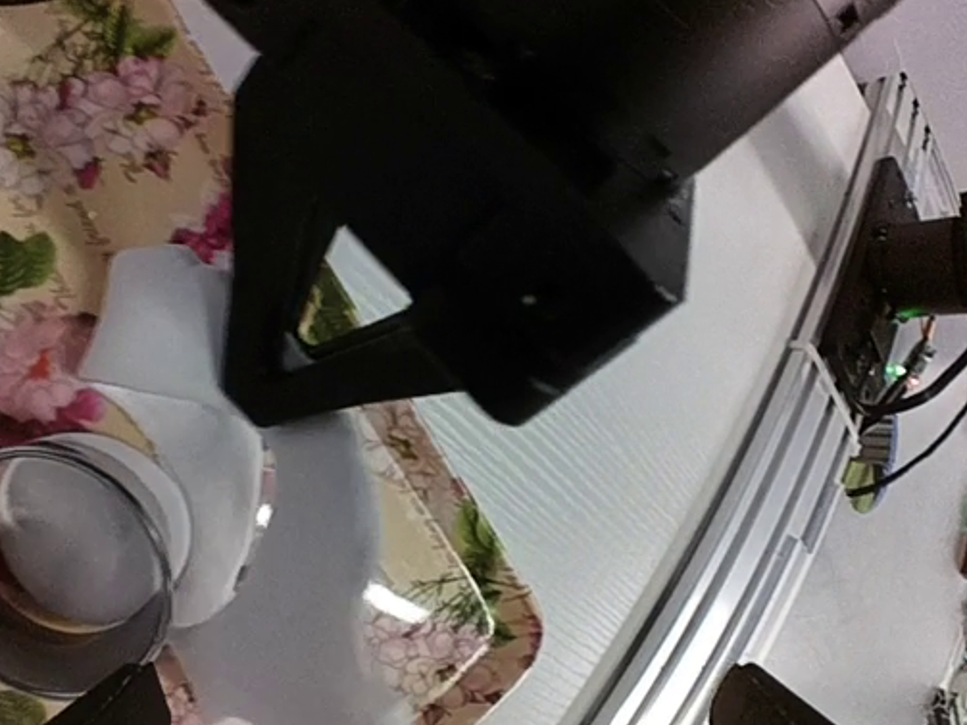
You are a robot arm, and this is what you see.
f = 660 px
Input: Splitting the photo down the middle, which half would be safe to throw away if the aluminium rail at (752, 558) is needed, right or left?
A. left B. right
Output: A. left
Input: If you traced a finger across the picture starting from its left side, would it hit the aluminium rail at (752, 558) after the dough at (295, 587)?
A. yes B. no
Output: A. yes
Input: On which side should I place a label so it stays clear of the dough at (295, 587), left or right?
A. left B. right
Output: B. right
